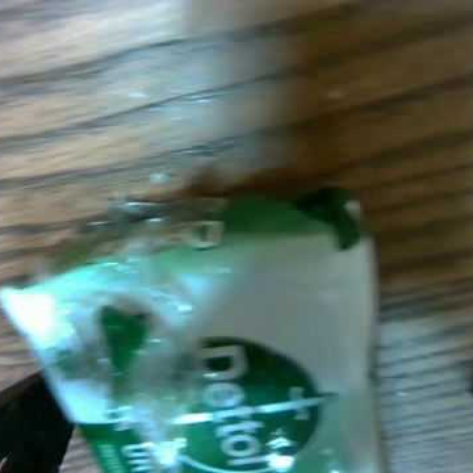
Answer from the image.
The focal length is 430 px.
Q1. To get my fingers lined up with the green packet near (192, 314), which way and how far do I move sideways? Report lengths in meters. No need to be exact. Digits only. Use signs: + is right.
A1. -0.01

